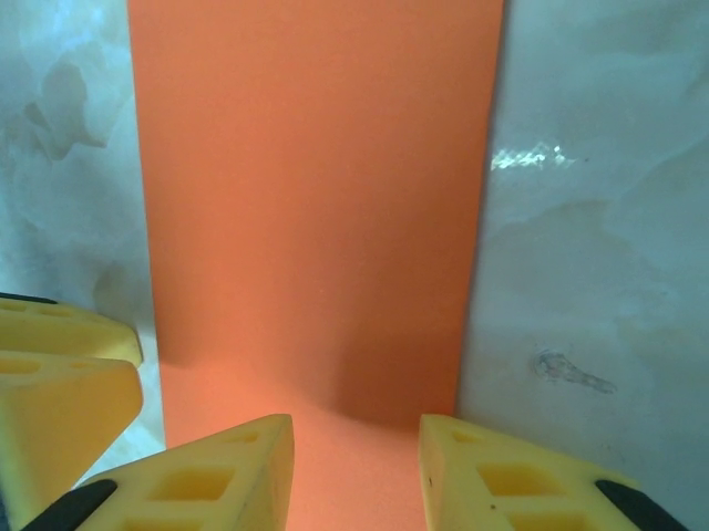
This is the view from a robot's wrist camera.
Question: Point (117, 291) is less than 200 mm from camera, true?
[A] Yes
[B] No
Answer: A

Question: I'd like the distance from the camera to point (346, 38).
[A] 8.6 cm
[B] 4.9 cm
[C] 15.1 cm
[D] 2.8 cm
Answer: A

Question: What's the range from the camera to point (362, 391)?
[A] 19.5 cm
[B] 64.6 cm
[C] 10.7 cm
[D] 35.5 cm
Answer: C

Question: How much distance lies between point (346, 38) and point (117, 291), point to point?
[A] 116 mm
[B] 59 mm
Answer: A

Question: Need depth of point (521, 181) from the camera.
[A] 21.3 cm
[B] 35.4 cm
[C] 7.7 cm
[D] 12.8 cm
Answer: C

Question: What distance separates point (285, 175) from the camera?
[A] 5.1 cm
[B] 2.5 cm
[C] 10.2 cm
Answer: C

